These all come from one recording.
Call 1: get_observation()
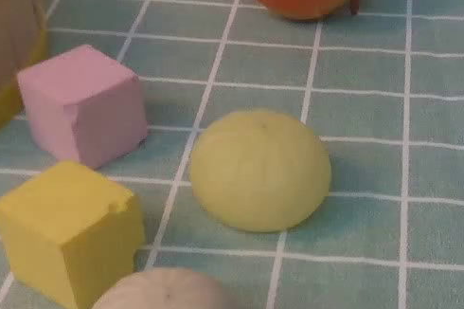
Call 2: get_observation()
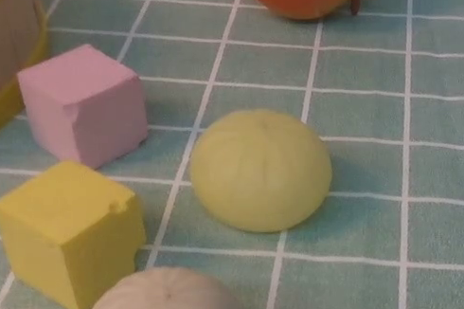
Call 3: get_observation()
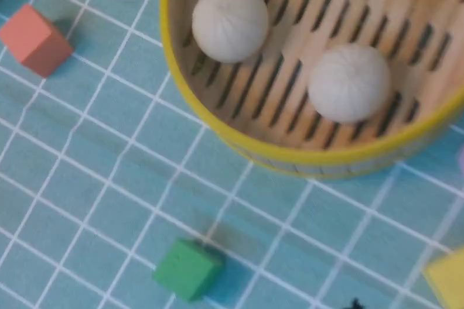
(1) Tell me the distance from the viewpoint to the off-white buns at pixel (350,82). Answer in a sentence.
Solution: As far as I can tell, the off-white buns at pixel (350,82) are 32.4 centimeters from the camera.
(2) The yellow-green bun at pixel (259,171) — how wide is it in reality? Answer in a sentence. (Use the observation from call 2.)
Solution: Side to side, the width of the yellow-green bun at pixel (259,171) is about 5.6 centimeters.
